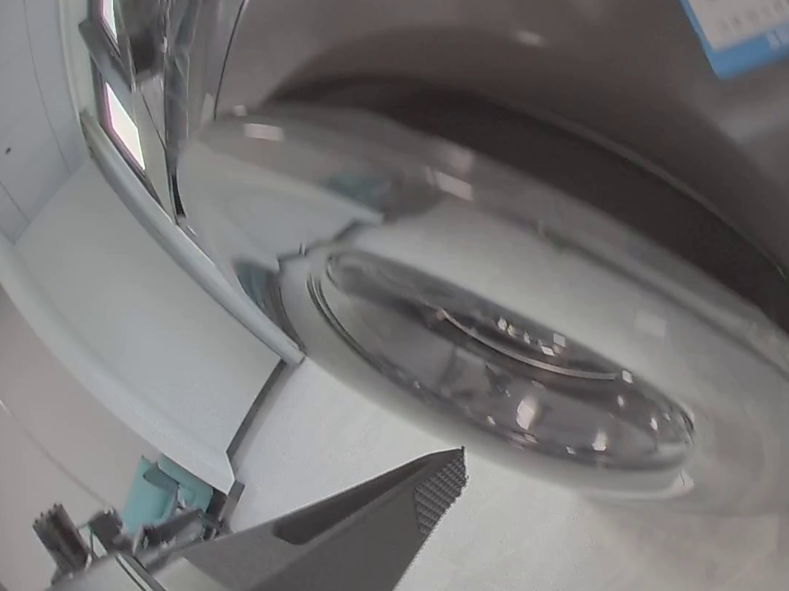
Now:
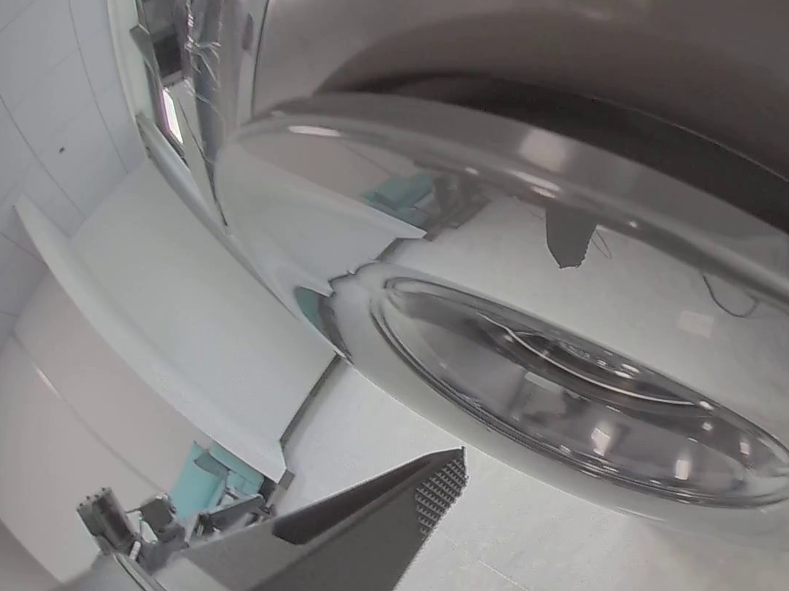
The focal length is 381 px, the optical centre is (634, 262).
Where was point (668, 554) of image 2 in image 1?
[613, 531]
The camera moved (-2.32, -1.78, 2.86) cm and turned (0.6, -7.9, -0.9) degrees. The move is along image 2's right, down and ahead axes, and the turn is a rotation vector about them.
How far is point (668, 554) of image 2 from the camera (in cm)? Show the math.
In image 1: (613, 531)
Lens distortion: too large to triangulate
Estimated depth: about 53.8 cm
